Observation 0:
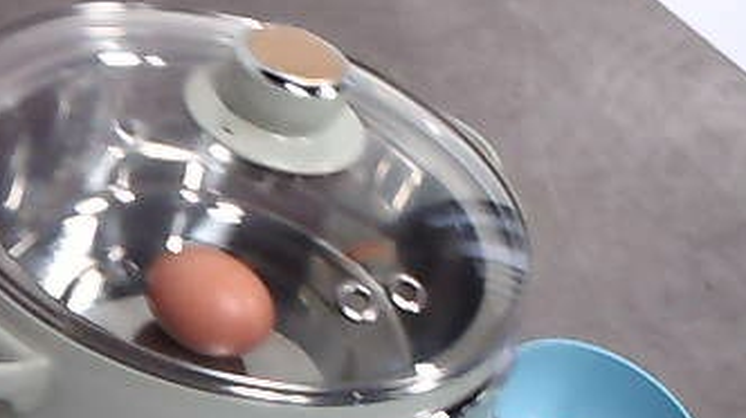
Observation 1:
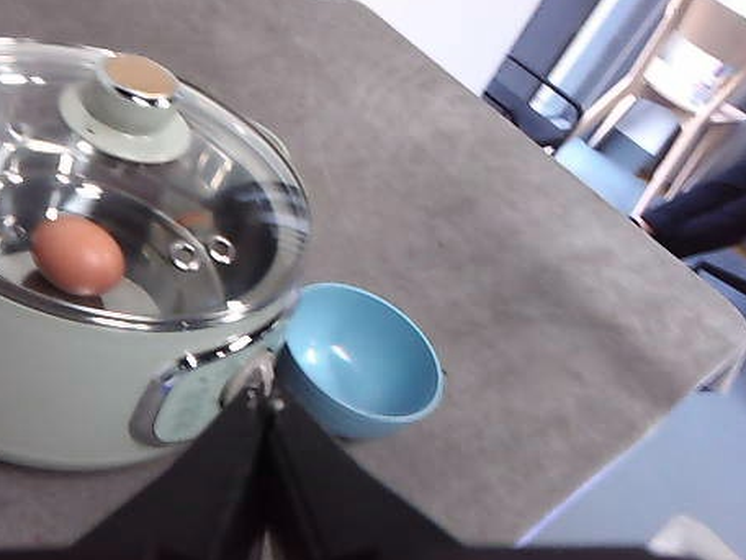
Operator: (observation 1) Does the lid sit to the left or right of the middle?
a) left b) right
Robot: a
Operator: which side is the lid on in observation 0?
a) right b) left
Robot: b
